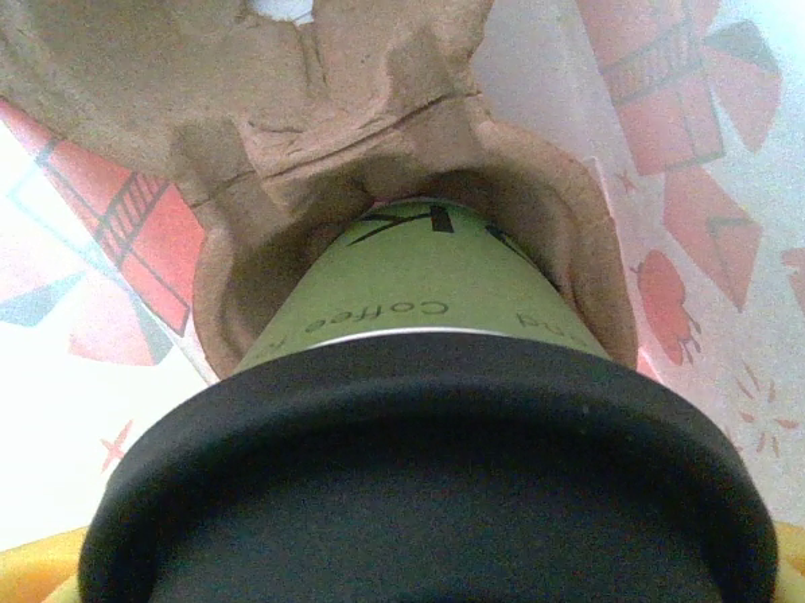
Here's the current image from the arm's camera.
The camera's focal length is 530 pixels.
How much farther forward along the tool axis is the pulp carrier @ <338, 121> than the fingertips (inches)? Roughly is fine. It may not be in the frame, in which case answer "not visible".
Around 2 in to go.
